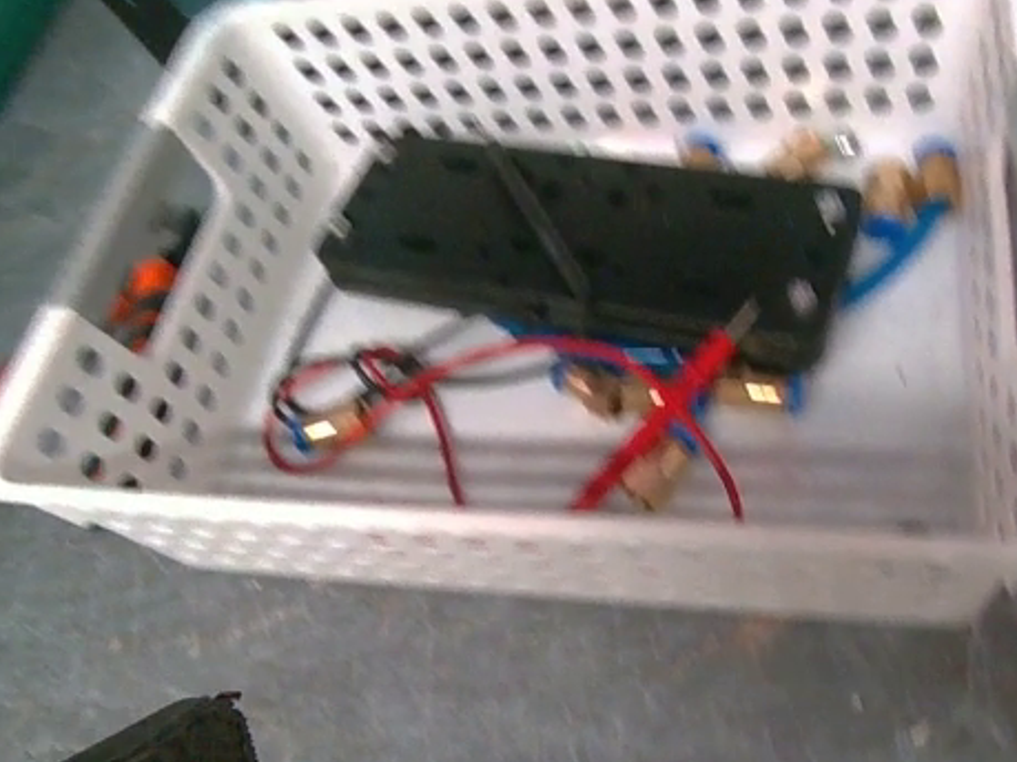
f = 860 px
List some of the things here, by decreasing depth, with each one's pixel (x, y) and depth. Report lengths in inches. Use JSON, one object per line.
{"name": "brass fitting", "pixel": [694, 156], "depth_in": 13.0}
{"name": "brass fitting", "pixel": [805, 151], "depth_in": 12.6}
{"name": "brass fitting", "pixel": [329, 428], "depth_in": 12.1}
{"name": "brass fitting", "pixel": [889, 189], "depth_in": 11.9}
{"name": "brass fitting", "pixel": [940, 178], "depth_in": 11.8}
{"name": "blue tube", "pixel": [909, 244], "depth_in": 11.8}
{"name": "brass fitting", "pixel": [601, 393], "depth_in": 11.4}
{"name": "brass fitting", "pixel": [741, 386], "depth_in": 11.0}
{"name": "brass fitting", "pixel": [652, 479], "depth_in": 10.7}
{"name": "red test probe", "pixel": [676, 397], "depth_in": 10.6}

